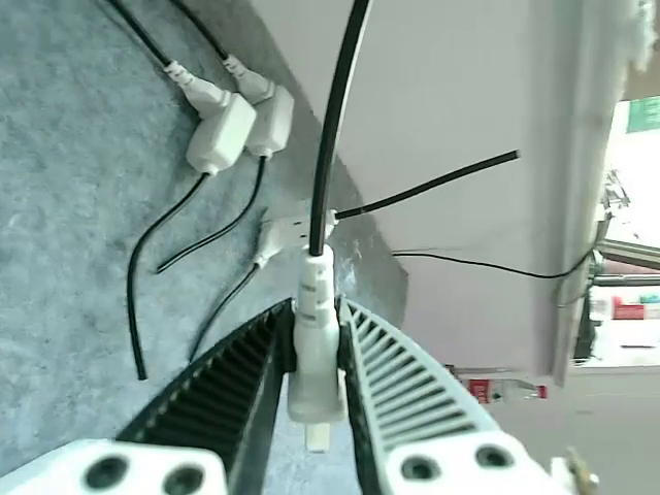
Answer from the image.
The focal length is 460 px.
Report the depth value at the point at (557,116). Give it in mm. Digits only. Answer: 431
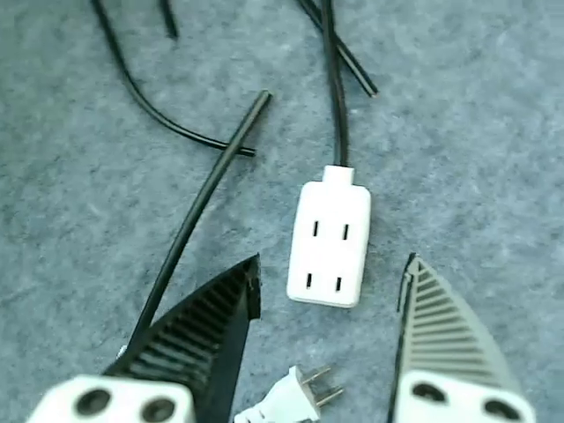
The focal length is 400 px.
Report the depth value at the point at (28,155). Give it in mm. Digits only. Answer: 185
